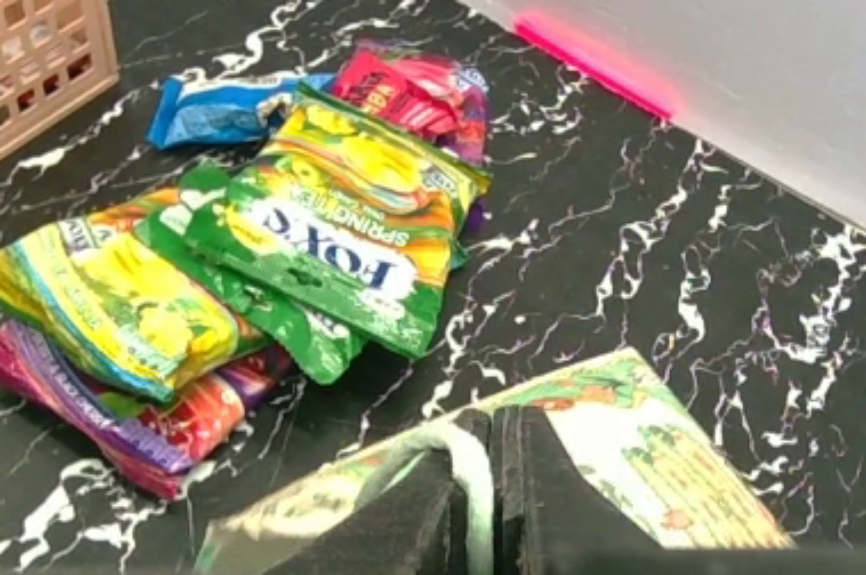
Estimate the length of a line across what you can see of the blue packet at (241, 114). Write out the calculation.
Actual size ≈ 4.0 cm
Edges: (239, 81), (243, 140)
Apparent size = √((243 − 239)² + (140 − 81)²) = 59 px
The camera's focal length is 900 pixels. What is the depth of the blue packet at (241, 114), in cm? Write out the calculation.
Depth = focal length × actual size ÷ apparent size = 900 × 4.0 ÷ 59 = 61.0 cm
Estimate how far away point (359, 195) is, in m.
0.519
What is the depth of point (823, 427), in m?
0.584
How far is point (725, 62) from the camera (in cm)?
71.0
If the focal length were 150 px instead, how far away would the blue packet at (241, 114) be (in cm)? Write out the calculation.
Depth = focal length × actual size ÷ apparent size = 150 × 4.0 ÷ 59 = 10.2 cm
